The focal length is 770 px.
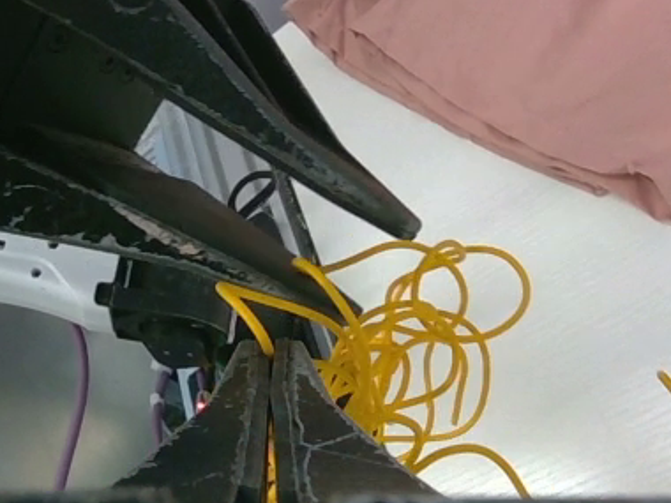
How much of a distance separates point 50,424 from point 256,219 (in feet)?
0.83

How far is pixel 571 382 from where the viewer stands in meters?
0.42

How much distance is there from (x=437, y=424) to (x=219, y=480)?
1.270 feet

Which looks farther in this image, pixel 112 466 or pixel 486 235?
pixel 112 466

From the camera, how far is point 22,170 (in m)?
0.14

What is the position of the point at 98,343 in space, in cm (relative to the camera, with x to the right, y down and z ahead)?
(-20.2, 7.8, 63.3)

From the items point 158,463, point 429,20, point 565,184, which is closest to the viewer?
point 158,463

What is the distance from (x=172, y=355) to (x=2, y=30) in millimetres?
312

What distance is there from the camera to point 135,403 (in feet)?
1.89

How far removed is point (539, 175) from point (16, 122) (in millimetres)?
377

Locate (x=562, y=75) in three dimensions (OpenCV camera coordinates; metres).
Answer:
(0.140, -0.110, 0.489)

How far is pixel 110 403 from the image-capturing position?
1.964 feet

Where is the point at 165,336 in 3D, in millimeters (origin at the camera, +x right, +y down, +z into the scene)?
(-95, 47, 419)

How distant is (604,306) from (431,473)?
0.13 meters

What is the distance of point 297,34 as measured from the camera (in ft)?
2.15

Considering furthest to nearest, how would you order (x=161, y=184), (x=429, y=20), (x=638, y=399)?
(x=429, y=20) → (x=638, y=399) → (x=161, y=184)

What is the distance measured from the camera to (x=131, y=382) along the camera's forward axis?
595mm

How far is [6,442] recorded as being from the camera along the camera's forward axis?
2.129 feet

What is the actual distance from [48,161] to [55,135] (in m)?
0.02

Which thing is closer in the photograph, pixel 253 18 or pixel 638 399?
pixel 253 18

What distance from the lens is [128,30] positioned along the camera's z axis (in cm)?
13.8

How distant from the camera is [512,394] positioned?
434 mm
